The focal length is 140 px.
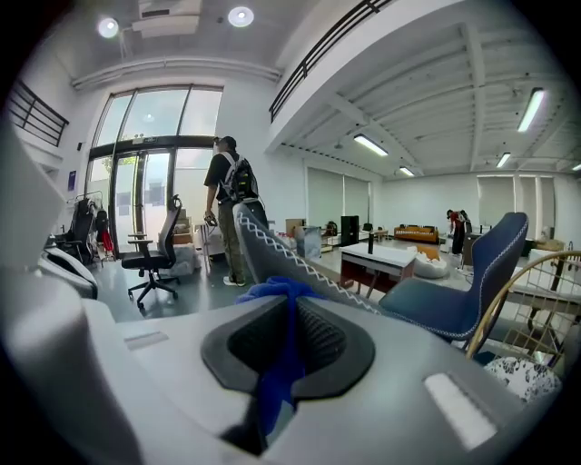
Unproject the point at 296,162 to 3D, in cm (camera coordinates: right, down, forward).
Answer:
(6.3, -181.2, 342.1)

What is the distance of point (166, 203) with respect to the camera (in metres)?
2.333

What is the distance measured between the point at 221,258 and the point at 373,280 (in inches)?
95.32

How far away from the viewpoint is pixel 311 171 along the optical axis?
3809 mm

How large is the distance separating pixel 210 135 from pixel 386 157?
15.890ft

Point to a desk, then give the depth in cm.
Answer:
[377,258], 94.5 cm

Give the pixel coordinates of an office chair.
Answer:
(163, 243)

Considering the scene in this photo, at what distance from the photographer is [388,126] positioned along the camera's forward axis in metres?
2.004

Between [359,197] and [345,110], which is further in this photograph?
[359,197]

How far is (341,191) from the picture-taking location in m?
4.499

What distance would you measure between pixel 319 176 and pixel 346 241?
213.2cm

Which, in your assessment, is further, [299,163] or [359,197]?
[359,197]

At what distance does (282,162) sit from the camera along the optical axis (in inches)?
126.75

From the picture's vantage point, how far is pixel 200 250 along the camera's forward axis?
277.3 centimetres

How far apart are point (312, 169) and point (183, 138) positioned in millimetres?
3431

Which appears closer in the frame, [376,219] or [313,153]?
[313,153]

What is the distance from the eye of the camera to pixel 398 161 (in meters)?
3.492

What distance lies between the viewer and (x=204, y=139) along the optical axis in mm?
2503

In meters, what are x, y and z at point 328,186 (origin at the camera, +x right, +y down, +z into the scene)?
(1.079, -1.387, 4.168)
